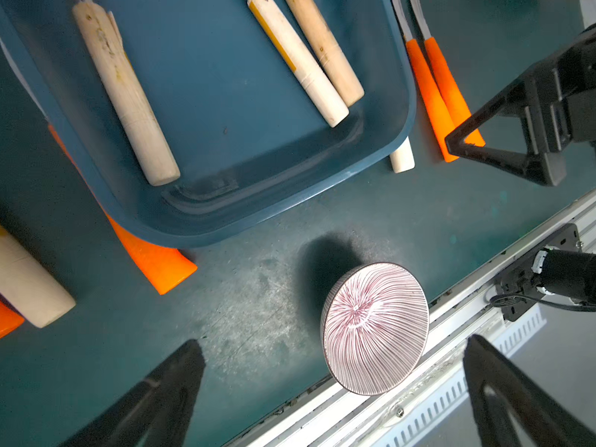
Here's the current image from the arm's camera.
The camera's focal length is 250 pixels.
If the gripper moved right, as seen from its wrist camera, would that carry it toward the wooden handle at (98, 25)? no
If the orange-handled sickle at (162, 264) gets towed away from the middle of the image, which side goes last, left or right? right
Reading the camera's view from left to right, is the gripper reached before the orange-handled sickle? no
